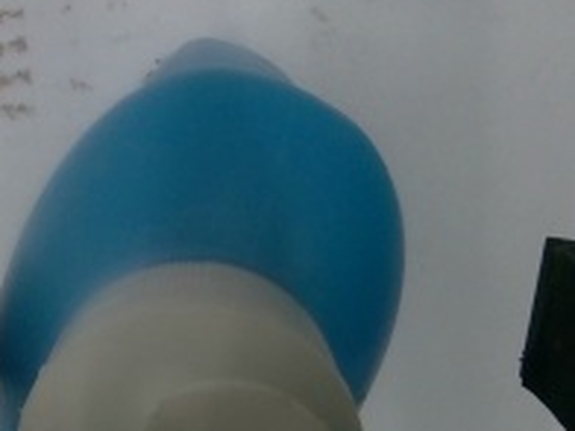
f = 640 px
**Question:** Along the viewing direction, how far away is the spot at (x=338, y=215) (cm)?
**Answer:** around 8.1 cm

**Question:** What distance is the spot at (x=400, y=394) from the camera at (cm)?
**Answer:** around 28.0 cm

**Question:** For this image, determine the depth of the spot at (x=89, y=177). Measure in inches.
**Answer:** around 3.1 in

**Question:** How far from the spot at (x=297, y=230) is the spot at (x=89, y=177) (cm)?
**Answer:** around 2.7 cm

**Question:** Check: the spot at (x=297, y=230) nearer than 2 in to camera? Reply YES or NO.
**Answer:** NO

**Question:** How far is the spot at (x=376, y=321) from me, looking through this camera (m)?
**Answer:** around 0.086 m

